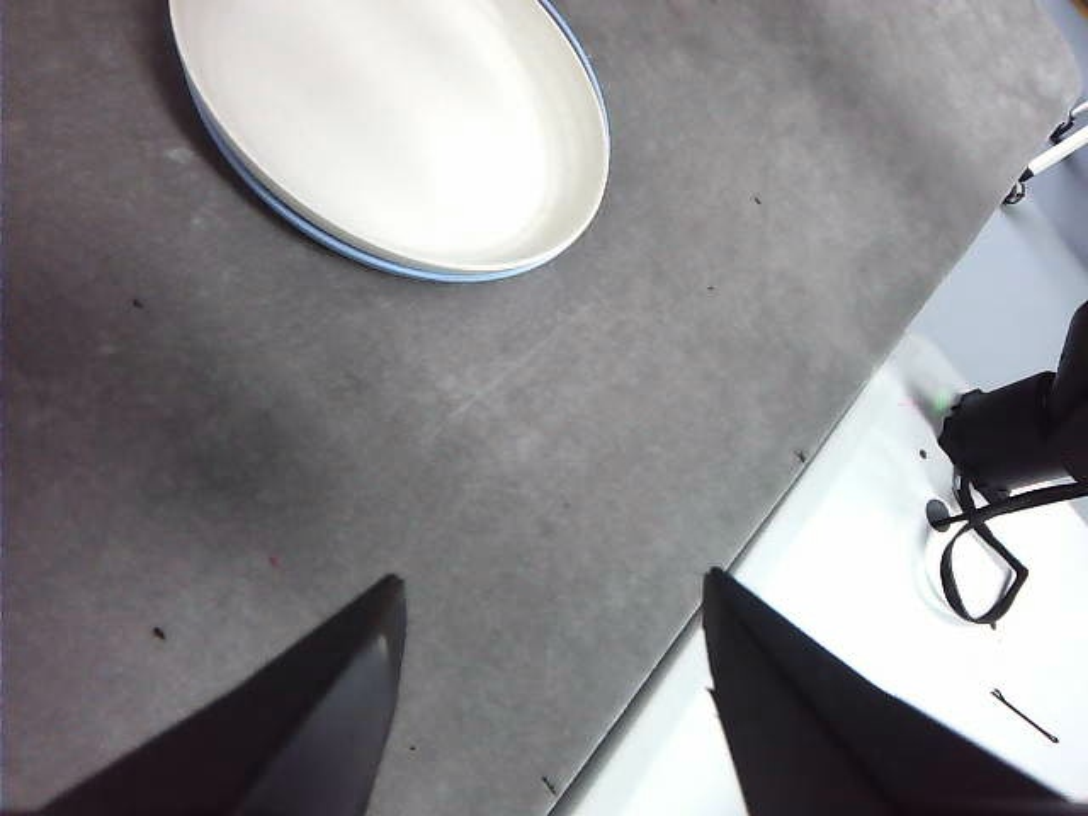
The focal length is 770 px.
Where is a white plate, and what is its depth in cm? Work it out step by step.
Location: (429, 131)
Opposite edges: (216, 139), (607, 139)
Span in the image = 607 - 216 = 391 px
Physical span ≈ 18.8 cm
Depth = focal length × physical span / span in the image = 770 × 18.8 / 391 = 37.0 cm
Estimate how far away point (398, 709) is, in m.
0.294
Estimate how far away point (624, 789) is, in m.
0.325
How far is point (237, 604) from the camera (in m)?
0.279
